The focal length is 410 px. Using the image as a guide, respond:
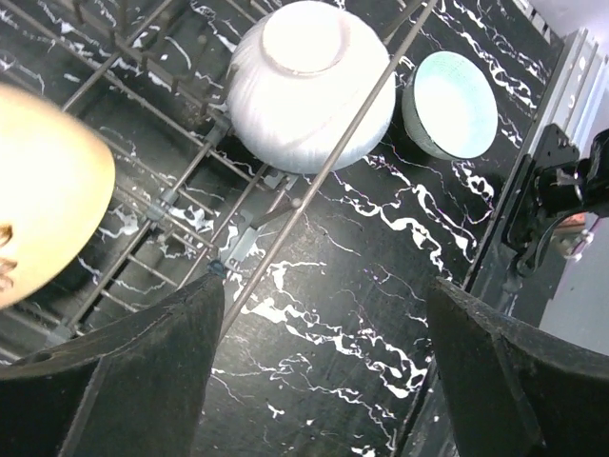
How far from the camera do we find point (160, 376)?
96 millimetres

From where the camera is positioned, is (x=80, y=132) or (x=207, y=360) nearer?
(x=207, y=360)

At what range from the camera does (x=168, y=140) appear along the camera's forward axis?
1.125 feet

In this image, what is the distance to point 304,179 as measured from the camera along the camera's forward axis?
15.32 inches

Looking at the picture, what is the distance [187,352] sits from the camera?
11.4cm

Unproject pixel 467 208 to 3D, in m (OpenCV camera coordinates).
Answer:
(0.190, -0.023, 0.468)

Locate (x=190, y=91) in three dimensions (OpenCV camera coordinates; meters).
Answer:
(-0.095, -0.115, 0.353)

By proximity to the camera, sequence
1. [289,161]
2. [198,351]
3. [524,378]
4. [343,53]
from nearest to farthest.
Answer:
[524,378], [198,351], [343,53], [289,161]

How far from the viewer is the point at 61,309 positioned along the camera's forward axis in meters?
0.30

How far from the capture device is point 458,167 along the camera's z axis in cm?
47.0

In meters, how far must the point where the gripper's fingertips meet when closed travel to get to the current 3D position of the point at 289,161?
0.14

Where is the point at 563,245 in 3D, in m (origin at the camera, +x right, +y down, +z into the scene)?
(0.350, 0.022, 0.531)

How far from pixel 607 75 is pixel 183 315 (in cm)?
77.2

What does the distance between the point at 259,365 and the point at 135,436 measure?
0.907ft

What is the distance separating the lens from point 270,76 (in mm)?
244

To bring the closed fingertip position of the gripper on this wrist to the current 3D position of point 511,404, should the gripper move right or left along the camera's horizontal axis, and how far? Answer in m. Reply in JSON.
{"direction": "right", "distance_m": 0.034}

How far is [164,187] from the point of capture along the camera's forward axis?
1.108 feet

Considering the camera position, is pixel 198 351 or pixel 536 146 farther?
pixel 536 146

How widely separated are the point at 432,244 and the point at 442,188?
6.6cm

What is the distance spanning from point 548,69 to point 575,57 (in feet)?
0.24

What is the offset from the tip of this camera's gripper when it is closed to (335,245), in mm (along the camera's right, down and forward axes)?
(23, -3, 245)

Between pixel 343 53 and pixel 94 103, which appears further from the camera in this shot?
pixel 94 103

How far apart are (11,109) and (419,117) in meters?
0.30

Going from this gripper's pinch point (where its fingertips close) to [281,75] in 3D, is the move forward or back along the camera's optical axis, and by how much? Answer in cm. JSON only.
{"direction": "forward", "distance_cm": 9.3}

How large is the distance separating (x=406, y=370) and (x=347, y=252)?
136 millimetres

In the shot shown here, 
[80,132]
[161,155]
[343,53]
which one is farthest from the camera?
[161,155]

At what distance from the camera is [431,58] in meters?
0.40
